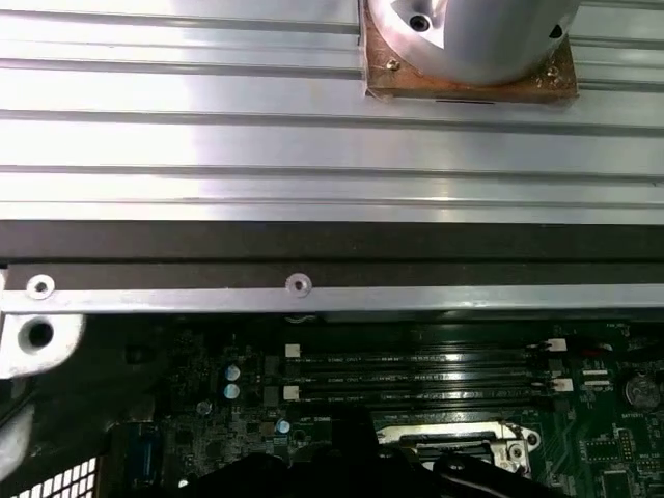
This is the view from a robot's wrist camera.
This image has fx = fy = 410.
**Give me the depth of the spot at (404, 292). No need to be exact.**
approx. 3 in

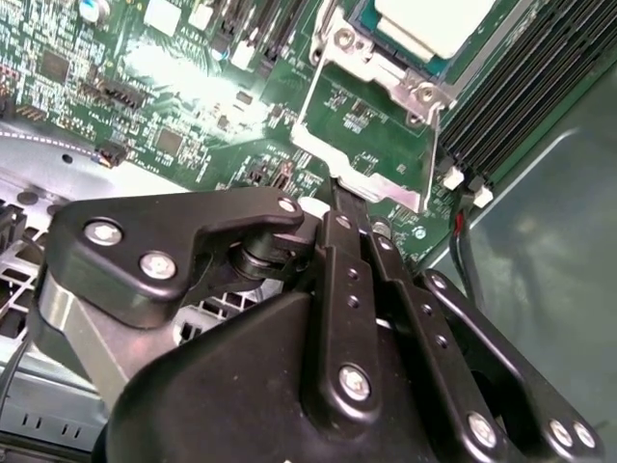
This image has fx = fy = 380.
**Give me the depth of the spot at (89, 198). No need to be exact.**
approx. 9 in

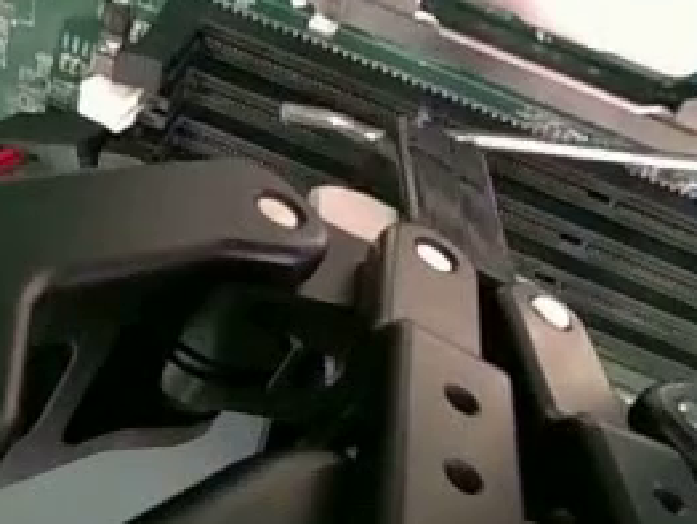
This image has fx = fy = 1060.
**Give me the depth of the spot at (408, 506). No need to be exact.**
approx. 3 in

